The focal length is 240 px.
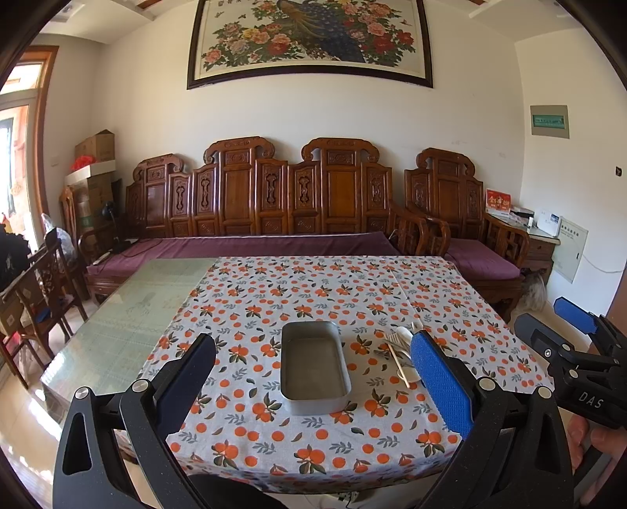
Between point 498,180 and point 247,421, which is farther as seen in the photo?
point 498,180

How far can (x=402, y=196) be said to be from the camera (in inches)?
63.60

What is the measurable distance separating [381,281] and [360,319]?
233mm

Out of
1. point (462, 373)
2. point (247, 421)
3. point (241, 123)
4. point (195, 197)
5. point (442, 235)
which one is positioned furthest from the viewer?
point (195, 197)

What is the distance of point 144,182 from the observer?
59.77 inches

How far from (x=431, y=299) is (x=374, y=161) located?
1137 millimetres

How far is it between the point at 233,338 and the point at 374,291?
45.0cm

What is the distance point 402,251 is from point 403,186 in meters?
0.582

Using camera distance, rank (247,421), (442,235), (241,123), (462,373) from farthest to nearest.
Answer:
(241,123)
(442,235)
(247,421)
(462,373)

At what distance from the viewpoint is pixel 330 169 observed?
1512 mm

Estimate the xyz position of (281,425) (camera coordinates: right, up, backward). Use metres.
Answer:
(-0.056, -0.277, -0.353)

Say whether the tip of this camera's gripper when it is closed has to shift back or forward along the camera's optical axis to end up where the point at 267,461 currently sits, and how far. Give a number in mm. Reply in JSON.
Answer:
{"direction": "forward", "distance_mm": 155}

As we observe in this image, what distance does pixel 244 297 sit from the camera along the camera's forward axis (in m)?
0.717

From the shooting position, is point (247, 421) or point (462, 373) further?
point (247, 421)

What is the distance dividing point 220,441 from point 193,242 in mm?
1409

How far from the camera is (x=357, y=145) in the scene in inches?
57.23

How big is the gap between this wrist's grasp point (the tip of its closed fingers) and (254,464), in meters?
0.330

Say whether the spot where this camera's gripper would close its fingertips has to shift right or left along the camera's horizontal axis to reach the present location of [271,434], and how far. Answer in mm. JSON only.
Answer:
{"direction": "left", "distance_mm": 71}

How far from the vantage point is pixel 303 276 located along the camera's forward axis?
0.842 metres

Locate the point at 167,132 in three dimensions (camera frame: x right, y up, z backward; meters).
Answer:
(-1.135, 1.048, -1.410)

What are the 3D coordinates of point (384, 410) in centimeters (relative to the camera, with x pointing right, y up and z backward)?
(13.2, -26.7, -37.5)

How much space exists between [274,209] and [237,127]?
0.676 metres

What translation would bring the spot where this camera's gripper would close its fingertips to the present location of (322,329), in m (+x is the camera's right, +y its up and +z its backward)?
(0.022, -0.110, -0.415)

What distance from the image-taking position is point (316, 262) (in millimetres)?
938

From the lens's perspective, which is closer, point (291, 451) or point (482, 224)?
point (291, 451)

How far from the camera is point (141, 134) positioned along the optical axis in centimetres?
139.0

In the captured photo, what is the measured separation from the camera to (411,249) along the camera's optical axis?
1193 millimetres
